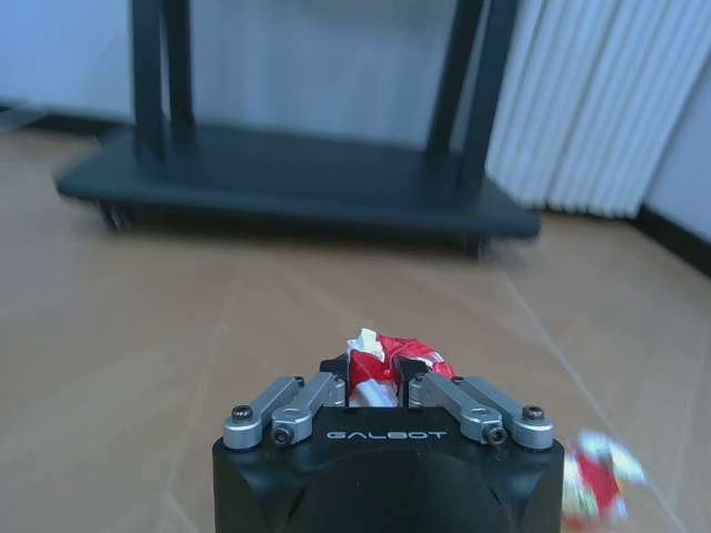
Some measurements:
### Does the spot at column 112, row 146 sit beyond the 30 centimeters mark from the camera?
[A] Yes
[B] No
A

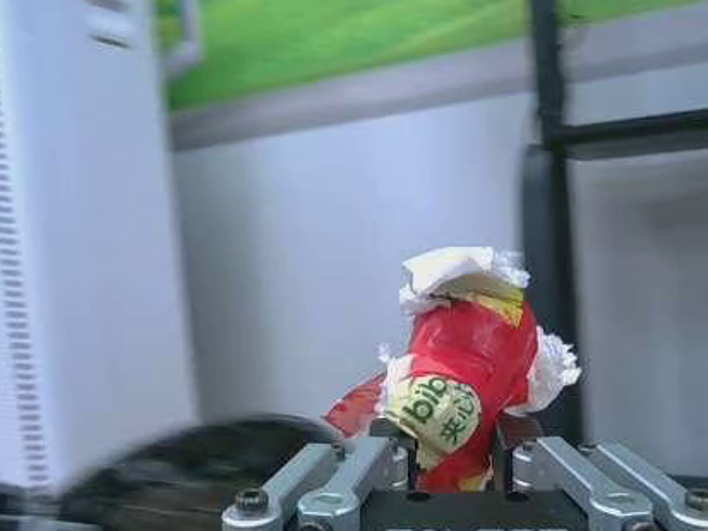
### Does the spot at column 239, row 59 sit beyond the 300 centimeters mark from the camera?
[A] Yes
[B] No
B

